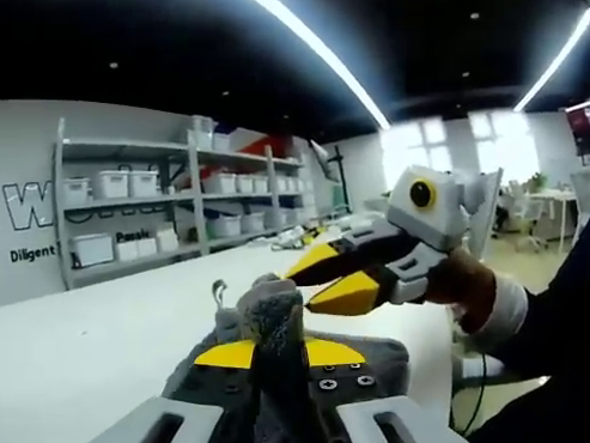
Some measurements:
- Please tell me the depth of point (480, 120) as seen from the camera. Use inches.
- Maybe 164.6 in.
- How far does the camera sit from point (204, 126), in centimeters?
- 287.7 cm.
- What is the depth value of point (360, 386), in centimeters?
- It's about 7.2 cm away.
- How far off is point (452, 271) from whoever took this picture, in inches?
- Roughly 8.2 in from the viewpoint.
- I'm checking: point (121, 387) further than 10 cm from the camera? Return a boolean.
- true
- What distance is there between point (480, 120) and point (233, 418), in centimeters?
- Around 631.1 cm.
